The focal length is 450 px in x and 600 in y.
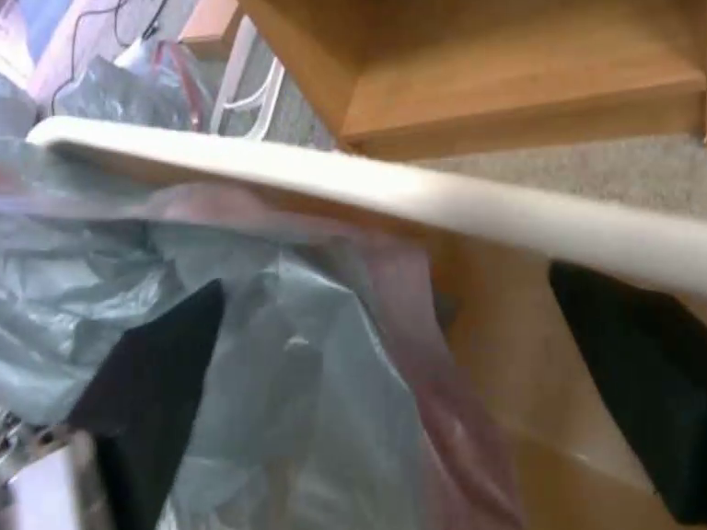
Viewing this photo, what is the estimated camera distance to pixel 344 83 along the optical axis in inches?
23.34

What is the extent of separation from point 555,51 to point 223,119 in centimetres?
63.1

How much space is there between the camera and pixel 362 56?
601mm

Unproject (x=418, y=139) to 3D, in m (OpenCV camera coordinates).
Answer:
(0.079, -0.116, 0.542)

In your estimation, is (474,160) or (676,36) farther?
(474,160)

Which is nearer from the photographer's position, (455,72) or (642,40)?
(642,40)

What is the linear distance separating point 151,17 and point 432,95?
1.117 metres

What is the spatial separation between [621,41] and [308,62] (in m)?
0.333

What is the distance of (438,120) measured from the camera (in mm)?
496

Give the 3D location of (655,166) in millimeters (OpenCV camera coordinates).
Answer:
(293, -72, 425)

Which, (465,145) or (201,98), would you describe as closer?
(465,145)

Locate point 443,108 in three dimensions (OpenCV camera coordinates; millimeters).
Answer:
(100, -132, 494)

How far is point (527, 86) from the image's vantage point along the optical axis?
17.55 inches

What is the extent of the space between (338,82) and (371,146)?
0.254ft

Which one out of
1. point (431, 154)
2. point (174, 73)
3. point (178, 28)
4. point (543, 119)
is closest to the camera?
point (543, 119)

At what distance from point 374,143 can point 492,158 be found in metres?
0.150

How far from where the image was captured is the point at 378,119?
54.7 centimetres

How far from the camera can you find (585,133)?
1.499 ft

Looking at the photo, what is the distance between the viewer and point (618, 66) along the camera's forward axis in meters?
0.402

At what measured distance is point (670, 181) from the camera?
414mm

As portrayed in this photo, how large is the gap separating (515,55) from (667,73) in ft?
0.459

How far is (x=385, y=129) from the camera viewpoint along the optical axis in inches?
21.23

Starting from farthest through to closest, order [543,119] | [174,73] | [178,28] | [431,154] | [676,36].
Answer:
[178,28] > [174,73] > [431,154] > [543,119] > [676,36]
